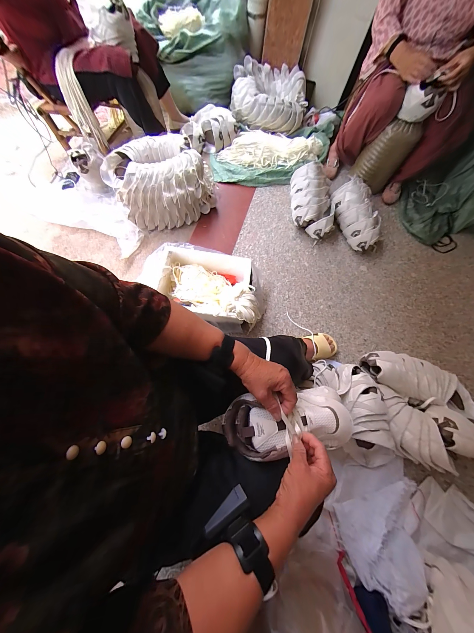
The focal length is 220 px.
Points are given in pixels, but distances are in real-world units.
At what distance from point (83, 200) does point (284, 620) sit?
1.737m

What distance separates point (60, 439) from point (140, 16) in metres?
2.781

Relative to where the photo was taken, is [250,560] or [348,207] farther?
[348,207]

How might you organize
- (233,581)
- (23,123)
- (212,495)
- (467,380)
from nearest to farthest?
1. (233,581)
2. (212,495)
3. (467,380)
4. (23,123)

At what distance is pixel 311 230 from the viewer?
1044 mm

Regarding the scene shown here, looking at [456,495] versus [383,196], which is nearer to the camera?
[456,495]

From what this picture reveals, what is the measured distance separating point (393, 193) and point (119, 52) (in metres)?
1.521

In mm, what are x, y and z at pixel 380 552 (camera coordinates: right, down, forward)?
(416, 681, 631)

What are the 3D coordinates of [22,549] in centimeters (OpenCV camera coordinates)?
(-14.5, 15.8, 14.8)

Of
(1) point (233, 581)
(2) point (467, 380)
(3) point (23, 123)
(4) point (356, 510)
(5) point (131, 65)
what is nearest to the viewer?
(1) point (233, 581)

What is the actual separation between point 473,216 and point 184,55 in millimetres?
1818

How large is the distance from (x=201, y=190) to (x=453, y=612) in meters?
1.509

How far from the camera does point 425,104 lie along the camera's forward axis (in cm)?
82.2

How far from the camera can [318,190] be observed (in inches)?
40.14

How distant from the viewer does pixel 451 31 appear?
0.822 meters

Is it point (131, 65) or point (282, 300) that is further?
point (131, 65)

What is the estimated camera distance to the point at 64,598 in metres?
0.144

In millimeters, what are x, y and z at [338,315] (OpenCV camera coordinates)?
(448, -6, 968)

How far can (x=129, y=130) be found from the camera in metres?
1.437

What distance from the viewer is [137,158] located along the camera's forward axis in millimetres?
1016

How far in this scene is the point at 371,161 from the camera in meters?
1.071

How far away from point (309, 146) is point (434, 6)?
0.543m

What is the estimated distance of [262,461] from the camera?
377mm
